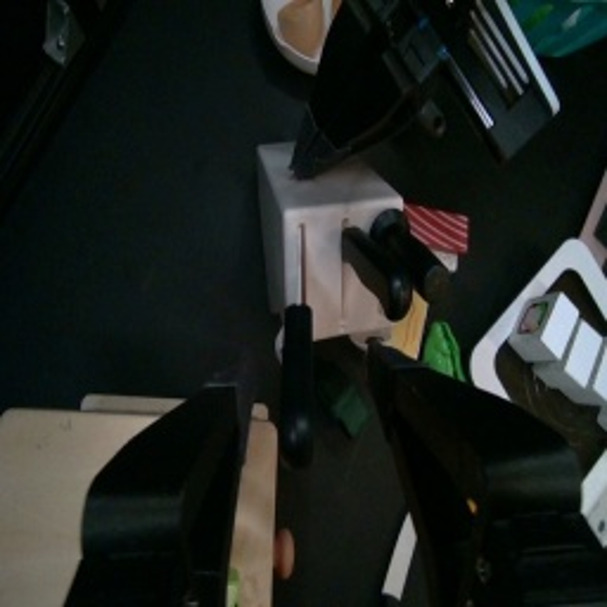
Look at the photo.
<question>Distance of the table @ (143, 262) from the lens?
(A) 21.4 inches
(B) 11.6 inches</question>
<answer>(B)</answer>
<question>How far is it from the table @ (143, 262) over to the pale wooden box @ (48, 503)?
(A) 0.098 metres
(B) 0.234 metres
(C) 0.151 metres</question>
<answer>(C)</answer>
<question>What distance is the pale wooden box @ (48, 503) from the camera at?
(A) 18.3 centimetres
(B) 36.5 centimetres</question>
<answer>(A)</answer>
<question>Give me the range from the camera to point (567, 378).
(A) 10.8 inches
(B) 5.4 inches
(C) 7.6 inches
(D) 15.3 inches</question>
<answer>(A)</answer>
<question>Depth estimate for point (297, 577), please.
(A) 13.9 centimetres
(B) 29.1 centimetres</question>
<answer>(B)</answer>
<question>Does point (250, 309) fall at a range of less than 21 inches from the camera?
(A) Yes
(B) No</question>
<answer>(A)</answer>
